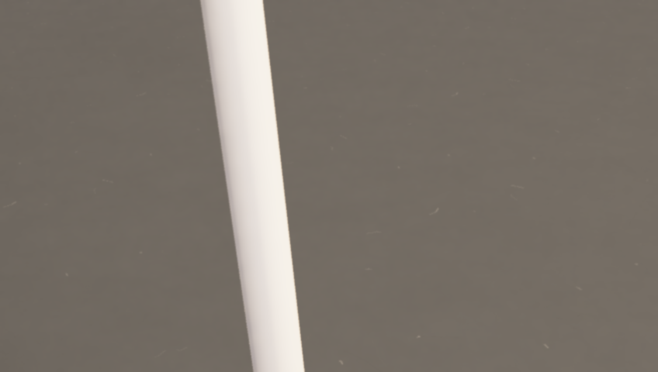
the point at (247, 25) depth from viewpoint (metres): 0.211
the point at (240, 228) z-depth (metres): 0.234
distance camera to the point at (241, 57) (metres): 0.213
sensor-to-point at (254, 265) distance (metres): 0.238
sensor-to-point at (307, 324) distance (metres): 0.752
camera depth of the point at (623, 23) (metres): 1.642
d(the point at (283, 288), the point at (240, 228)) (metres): 0.018
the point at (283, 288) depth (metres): 0.243
